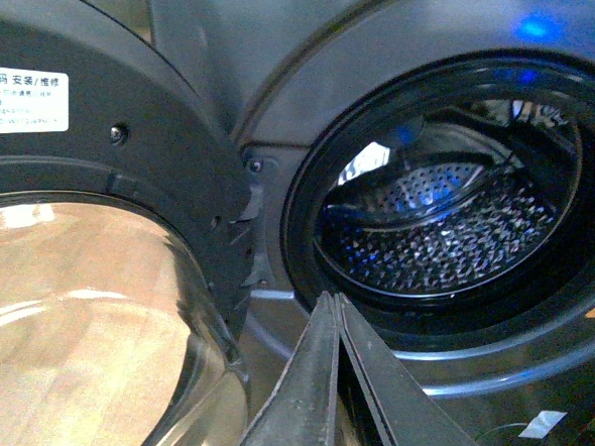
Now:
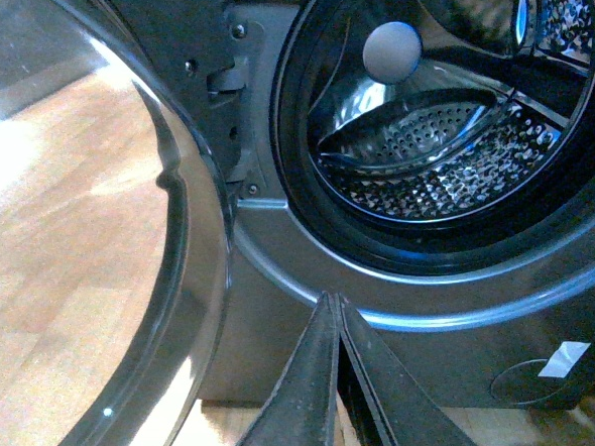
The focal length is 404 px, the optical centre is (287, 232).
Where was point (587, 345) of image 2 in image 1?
[564, 414]
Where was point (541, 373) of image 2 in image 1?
[521, 434]
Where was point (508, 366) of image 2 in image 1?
[493, 427]
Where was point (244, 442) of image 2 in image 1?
on the gripper
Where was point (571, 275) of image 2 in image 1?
[551, 359]
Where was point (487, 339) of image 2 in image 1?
[474, 406]
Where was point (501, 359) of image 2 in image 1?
[487, 422]
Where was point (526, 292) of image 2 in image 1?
[511, 369]
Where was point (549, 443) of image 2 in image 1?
out of view
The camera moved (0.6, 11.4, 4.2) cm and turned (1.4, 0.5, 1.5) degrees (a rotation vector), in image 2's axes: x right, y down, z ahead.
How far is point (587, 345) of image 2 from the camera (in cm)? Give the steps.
Match in image 1: (564, 414)
Lens distortion: small
Without the rotation = (564, 414) rotated by (-1.4, -0.5, -1.5) degrees = (567, 418)
Disparity in y = 418 - 345 = 73 px
Pixels from centre = 418 - 232 = 186 px
Depth = (focal length × move down - pixels from centre × move ahead) / disparity = (404 × 11.4 - 186 × 4.2) / 73 = (4605.6 - 781.2) / 73 = 3824.4 / 73 = 52.4 cm
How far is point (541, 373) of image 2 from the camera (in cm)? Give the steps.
Match in image 1: (521, 434)
Lens distortion: small
Without the rotation = (521, 434) rotated by (-1.4, -0.5, -1.5) degrees = (525, 439)
Disparity in y = 439 - 373 = 66 px
Pixels from centre = 439 - 232 = 207 px
Depth = (focal length × move down - pixels from centre × move ahead) / disparity = (404 × 11.4 - 207 × 4.2) / 66 = (4605.6 - 869.4) / 66 = 3736.2 / 66 = 56.6 cm
